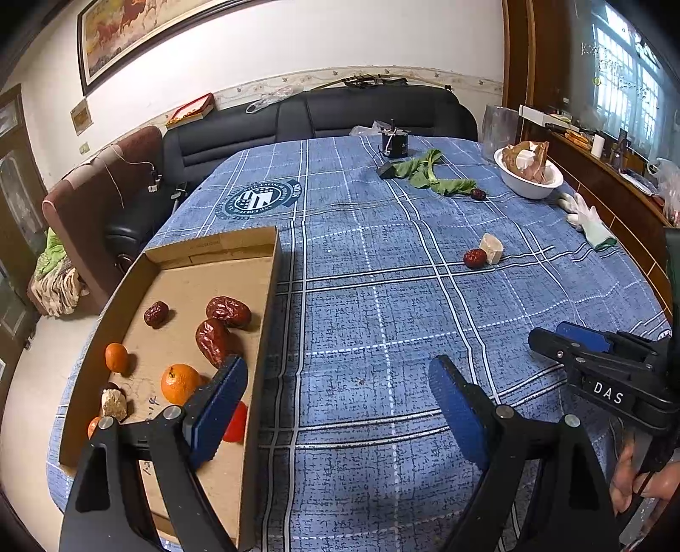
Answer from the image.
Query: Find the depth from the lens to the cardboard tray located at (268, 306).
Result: 207 mm
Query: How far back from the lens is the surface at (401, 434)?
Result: 158 mm
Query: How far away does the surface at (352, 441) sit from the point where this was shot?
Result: 157 mm
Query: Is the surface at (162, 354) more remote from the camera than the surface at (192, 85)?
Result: No
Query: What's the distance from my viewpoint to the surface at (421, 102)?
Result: 1046 mm
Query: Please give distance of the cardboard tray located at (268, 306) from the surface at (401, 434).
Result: 142 mm
